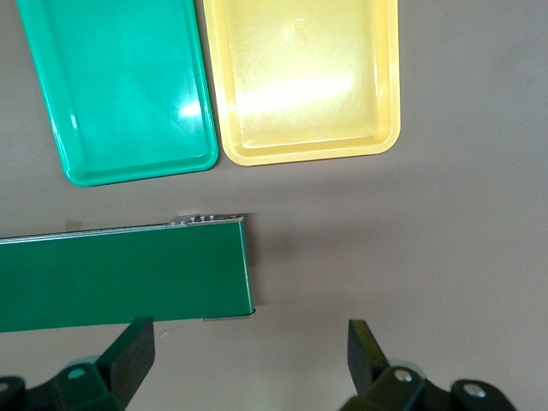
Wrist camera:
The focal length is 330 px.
Q: Check whether the distance from the camera to point (520, 369) exceeds 40 centimeters. Answer yes or no.
A: yes
Q: What depth does the camera see point (266, 126) at (centimetres)?
A: 51.8
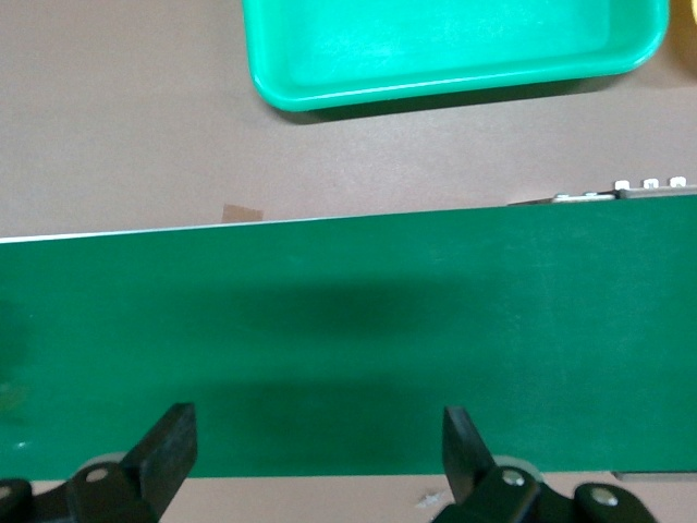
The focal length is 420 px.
Q: Check whether the distance from the camera to point (566, 397) exceeds 10 centimeters. Answer yes or no.
A: yes
Q: What depth does the camera see point (254, 244) at (centimetres)?
A: 23.4
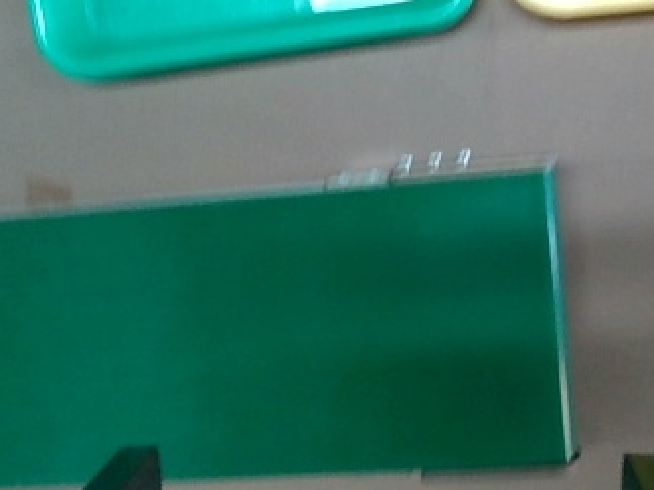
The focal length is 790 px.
Q: Check whether the distance from the camera to point (17, 124) exceeds 20 centimeters. Answer yes or no.
A: yes
Q: What depth does the camera see point (221, 248) at (centimetres)?
A: 41.0
